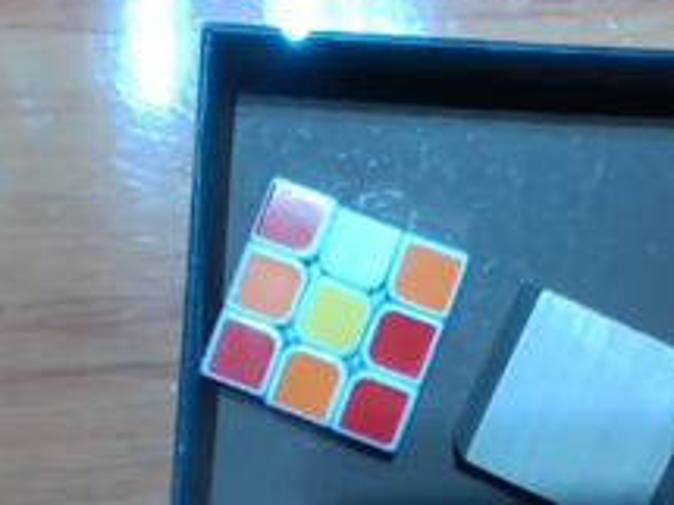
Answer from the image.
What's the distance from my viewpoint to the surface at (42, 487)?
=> 42.7 centimeters
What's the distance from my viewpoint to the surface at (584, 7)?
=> 42.8 centimeters
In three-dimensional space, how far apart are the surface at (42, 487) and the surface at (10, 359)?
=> 4.0 centimeters
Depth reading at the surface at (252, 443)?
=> 42.2 centimeters
